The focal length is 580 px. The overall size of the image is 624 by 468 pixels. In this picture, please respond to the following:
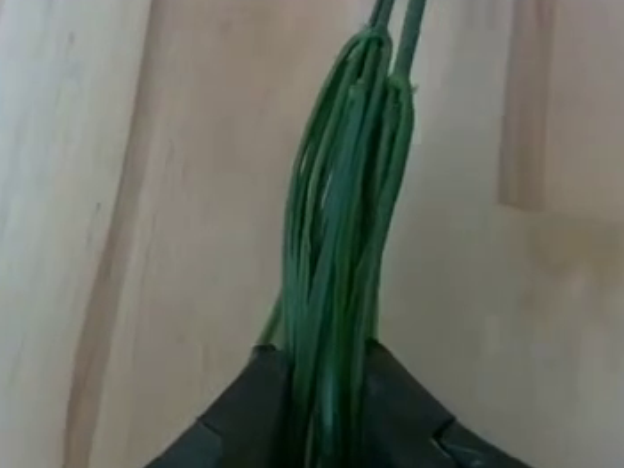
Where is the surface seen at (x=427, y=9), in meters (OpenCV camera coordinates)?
(0.029, -0.058, 0.156)

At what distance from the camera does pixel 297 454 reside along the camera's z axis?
85 millimetres

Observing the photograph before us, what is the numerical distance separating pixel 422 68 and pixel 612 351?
0.08 meters

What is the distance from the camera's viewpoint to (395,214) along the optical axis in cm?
14.3

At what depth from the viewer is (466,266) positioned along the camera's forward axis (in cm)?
14.4

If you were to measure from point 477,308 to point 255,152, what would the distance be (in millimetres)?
66

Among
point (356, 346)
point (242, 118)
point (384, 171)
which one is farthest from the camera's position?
point (242, 118)

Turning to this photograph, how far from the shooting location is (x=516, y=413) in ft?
0.45

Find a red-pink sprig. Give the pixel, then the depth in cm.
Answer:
[349,212], 11.0 cm

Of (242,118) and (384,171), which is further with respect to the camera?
(242,118)

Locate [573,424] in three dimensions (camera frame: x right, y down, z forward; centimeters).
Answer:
(6.2, 4.5, 14.0)

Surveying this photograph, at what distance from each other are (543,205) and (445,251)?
28 mm

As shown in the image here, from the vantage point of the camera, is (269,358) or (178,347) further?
(178,347)

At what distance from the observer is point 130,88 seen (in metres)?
0.14

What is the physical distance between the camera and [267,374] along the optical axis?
0.293ft

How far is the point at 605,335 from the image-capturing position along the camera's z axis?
0.477 ft

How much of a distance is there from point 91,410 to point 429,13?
0.423ft

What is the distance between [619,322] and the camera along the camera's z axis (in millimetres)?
147
